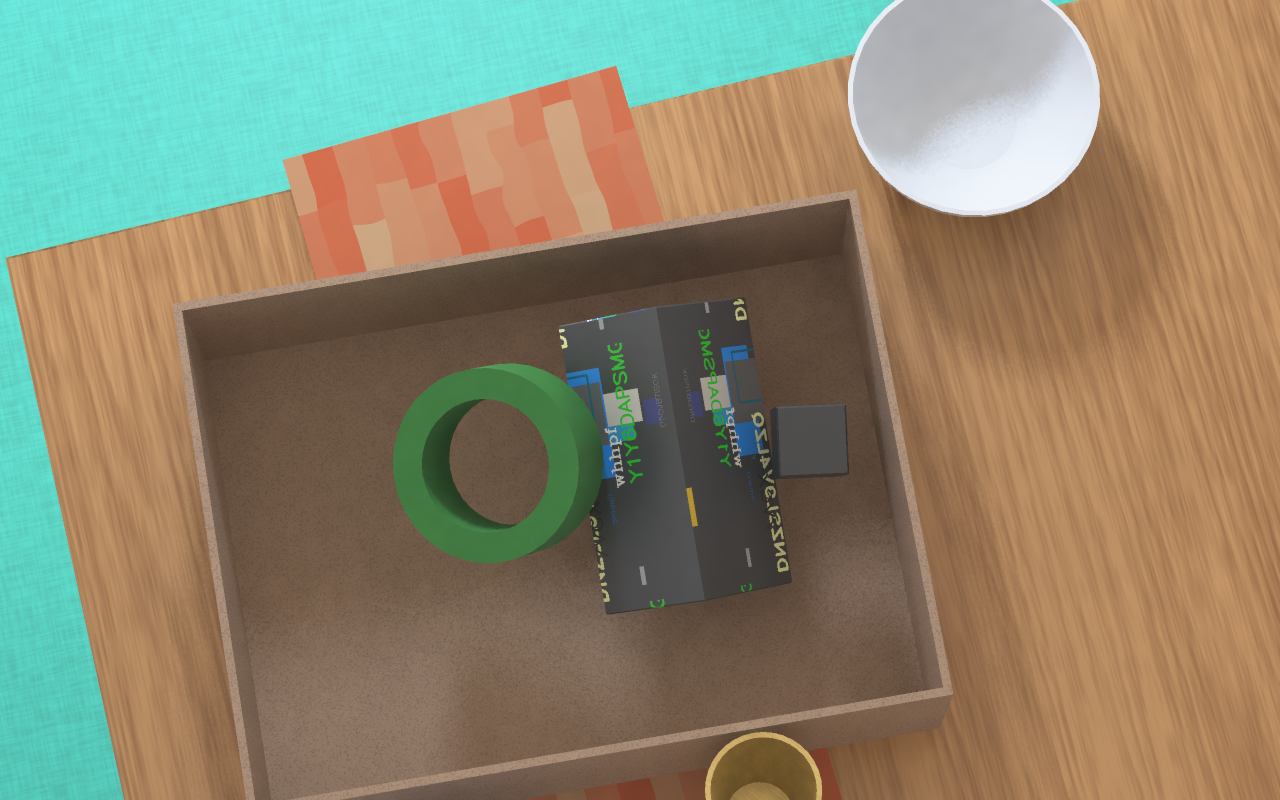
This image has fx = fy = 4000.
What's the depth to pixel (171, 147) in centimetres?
315 centimeters
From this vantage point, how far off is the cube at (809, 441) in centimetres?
229 centimeters
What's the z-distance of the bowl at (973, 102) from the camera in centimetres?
245 centimeters
